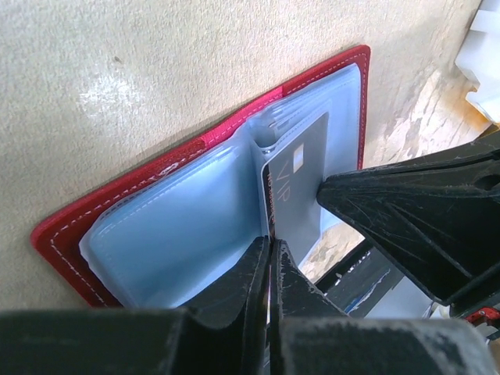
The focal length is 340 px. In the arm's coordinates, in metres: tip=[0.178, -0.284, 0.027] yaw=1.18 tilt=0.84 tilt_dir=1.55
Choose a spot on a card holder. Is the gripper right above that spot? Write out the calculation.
Card holder: pixel (173, 233)
Going straight down, the gripper lands at: (251, 231)
Error right in the picture ≈ -0.037 m
Error up in the picture ≈ 0.022 m
Picture right, in the arm's axes = (cos(yaw), sin(yaw)) = (cos(1.18), sin(1.18)) = (0.381, 0.925)
Picture up, in the arm's axes = (-sin(yaw), cos(yaw)) = (-0.925, 0.381)
Move = error right * picture right + error up * picture up = -0.037 * (0.381, 0.925) + 0.022 * (-0.925, 0.381) = (-0.034, -0.026) m
Goal = tip + move = (0.178, -0.284) + (-0.034, -0.026) = (0.144, -0.310) m
Length of the move = sqrt((-0.034)^2 + (-0.026)^2) = 0.043 m
Lined up (within 0.02 m)? 0.043 >= 0.02, so no
